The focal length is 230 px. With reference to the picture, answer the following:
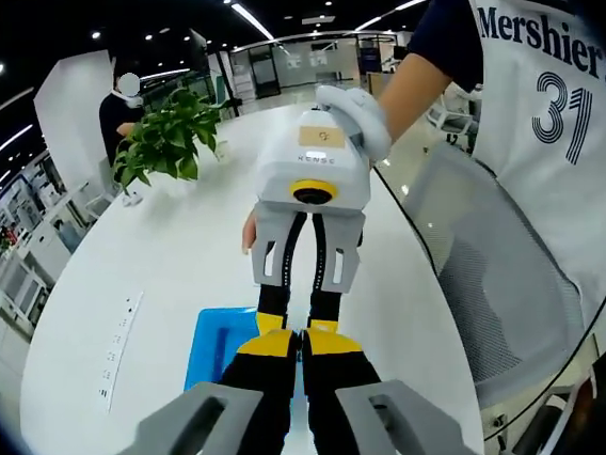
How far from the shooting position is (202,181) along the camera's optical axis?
0.748m

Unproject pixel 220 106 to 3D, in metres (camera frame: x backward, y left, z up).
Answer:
(-1.514, 0.648, 0.961)

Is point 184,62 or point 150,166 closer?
point 150,166

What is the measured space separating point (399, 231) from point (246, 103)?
6.714m

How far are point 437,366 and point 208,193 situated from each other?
0.712m

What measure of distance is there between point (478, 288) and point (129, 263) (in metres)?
0.760

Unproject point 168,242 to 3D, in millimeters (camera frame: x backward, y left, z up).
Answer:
(-500, 343, -39)

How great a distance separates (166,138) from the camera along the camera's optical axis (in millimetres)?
493

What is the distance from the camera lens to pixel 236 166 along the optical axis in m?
0.789

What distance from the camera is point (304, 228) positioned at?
0.466m

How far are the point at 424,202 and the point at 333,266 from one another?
0.352 meters

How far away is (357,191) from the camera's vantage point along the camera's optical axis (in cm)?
13.2

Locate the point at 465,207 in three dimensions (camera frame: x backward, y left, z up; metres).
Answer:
(-0.322, -0.288, 0.035)

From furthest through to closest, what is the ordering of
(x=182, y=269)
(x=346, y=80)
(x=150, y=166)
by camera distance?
(x=346, y=80)
(x=150, y=166)
(x=182, y=269)

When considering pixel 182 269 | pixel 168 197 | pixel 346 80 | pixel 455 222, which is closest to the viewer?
pixel 455 222

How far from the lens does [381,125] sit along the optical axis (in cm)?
12.2

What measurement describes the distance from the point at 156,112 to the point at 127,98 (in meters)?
0.849

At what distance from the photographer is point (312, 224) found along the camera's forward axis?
46.7 cm

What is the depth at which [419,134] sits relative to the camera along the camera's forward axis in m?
3.024

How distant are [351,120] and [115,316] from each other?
1.797ft

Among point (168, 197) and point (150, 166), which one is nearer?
point (150, 166)

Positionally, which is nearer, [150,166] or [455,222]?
[455,222]

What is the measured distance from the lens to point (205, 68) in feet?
4.725
